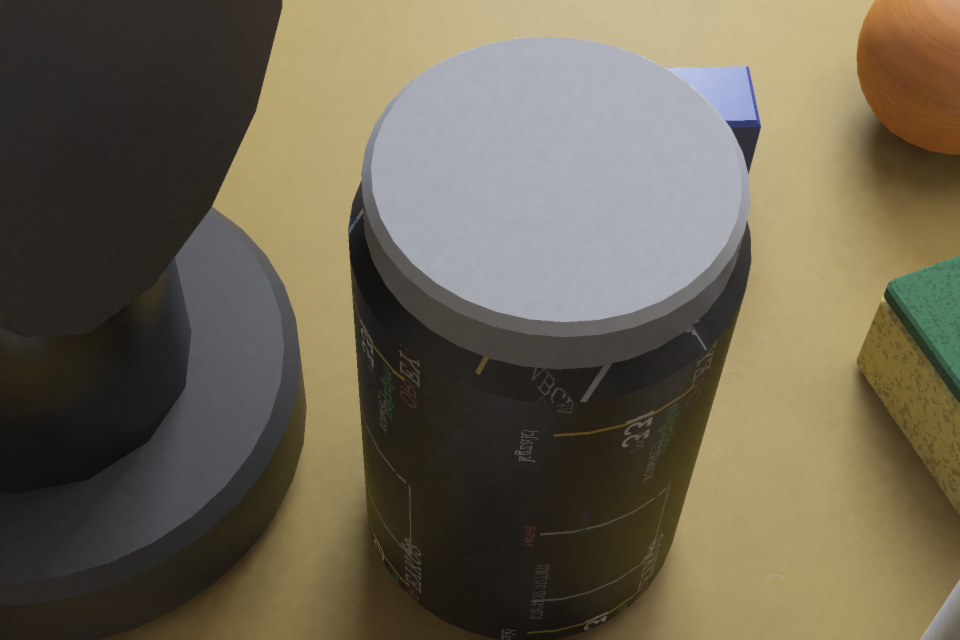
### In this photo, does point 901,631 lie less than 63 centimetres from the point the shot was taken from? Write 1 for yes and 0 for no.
1

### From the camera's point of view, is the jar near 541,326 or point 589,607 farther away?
point 589,607

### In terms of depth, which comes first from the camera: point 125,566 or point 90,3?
point 90,3

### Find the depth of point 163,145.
30 centimetres

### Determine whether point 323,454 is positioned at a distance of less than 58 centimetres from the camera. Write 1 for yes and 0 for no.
1

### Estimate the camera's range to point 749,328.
46 centimetres

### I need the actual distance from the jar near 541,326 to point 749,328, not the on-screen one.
19 centimetres

